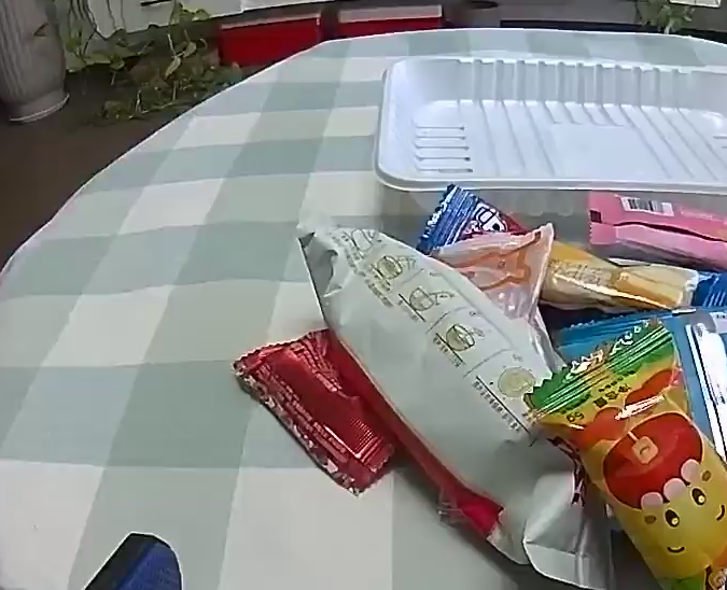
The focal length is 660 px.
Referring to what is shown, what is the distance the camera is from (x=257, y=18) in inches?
81.94

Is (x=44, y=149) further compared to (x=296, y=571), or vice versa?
(x=44, y=149)

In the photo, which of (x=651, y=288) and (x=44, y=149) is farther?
(x=44, y=149)

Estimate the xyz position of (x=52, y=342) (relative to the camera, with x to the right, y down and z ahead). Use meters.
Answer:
(-0.158, 0.021, 0.313)

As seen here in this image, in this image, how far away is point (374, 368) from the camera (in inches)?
9.06

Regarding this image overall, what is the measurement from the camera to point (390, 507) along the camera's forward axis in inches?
8.60

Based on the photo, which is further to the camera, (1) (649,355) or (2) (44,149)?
(2) (44,149)

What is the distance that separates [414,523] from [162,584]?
0.411 ft

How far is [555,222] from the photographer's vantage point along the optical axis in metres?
0.344

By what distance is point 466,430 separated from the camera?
197 millimetres

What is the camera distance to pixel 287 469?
0.236 meters

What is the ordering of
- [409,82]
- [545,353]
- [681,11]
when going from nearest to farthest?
1. [545,353]
2. [409,82]
3. [681,11]

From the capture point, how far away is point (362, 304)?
244 millimetres

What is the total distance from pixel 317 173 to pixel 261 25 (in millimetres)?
1892

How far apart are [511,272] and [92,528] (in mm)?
186

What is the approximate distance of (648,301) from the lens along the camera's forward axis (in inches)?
9.71

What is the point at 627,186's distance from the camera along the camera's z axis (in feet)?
1.043

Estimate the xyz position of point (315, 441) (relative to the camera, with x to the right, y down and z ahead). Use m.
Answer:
(-0.018, 0.052, 0.237)

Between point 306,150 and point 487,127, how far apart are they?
0.125 meters

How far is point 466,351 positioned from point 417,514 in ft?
0.189

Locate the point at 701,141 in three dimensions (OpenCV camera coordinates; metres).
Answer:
(0.234, -0.114, 0.421)

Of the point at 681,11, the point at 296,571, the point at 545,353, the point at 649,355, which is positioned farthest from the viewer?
the point at 681,11

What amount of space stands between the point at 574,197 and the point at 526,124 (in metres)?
0.147
